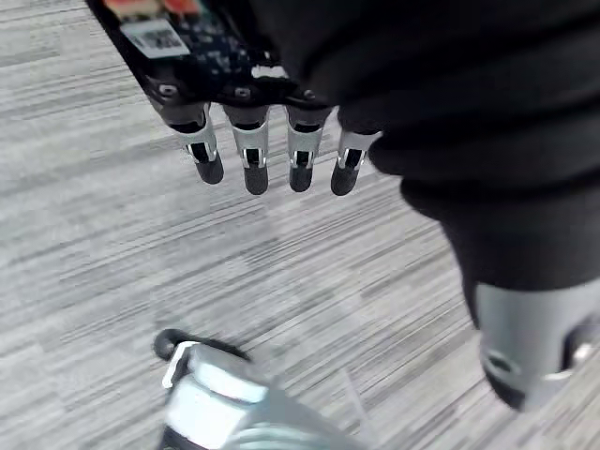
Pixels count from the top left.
Can you tell me whether the spot at (321, 120) or the spot at (459, 384) is closer to the camera?
Answer:
spot at (321, 120)
In three-dimensional space, how far apart are the spot at (199, 310) and the spot at (321, 120) (metres)?
Answer:
0.45
Please report the distance between the lens and the spot at (199, 310). Report lengths in metres.
Answer:
0.51
what is distance of the spot at (68, 160) to the camera
Report lengths in metres.
Answer:
0.50
Depth of the spot at (123, 219) from the viewer (metres)?
Answer:
0.51
camera to the spot at (285, 277) distance pls
Report lengths in metres.
Answer:
0.56
